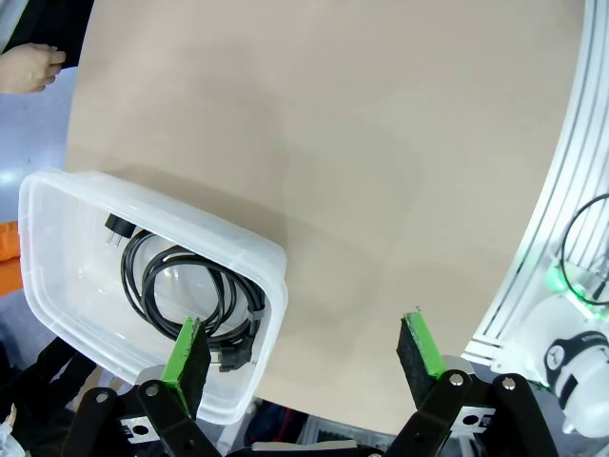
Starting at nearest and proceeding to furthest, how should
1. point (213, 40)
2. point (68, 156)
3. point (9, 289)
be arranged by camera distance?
point (213, 40)
point (68, 156)
point (9, 289)

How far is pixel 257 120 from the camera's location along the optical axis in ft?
1.14

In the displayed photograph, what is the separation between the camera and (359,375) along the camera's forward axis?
0.43 metres

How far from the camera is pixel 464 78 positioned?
0.976 ft

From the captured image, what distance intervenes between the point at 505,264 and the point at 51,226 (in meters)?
0.56

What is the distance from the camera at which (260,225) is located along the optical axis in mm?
385

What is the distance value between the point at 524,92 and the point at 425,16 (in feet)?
0.43

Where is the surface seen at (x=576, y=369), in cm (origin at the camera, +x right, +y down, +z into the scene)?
(38.0, 18.8, 34.7)

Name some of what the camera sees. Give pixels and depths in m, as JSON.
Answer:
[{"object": "stored coil", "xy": [132, 285], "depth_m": 0.410}]

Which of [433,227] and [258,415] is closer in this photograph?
[433,227]

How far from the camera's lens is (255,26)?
315 mm

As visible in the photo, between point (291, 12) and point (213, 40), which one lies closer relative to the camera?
point (291, 12)

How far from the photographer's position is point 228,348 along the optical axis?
395 mm

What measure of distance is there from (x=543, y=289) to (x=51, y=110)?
2039mm

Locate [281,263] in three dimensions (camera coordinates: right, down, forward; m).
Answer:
(-0.023, 0.029, 0.354)

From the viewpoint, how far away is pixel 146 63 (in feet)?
1.13

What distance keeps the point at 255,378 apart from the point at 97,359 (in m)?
0.21

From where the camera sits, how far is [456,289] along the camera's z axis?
0.37 m
